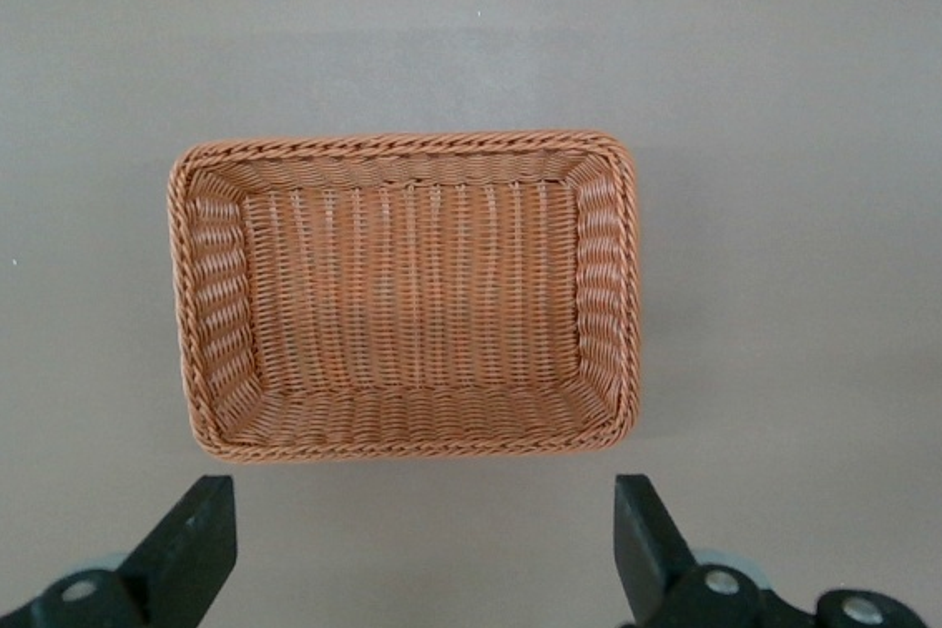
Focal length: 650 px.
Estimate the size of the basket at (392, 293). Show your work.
Real span ≈ 34.0 cm
Edges: (176, 303), (638, 289)
Apparent span = √((638 − 176)² + (303 − 289)²) = 462 px
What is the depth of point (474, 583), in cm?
56.6
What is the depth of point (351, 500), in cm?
55.6
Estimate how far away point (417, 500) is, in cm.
55.8
